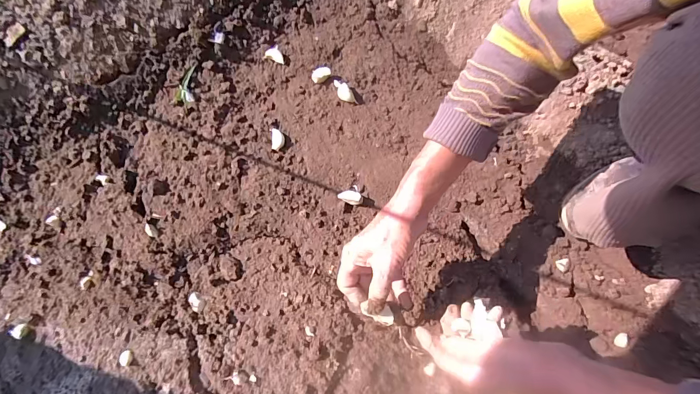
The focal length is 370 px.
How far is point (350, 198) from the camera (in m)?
0.543
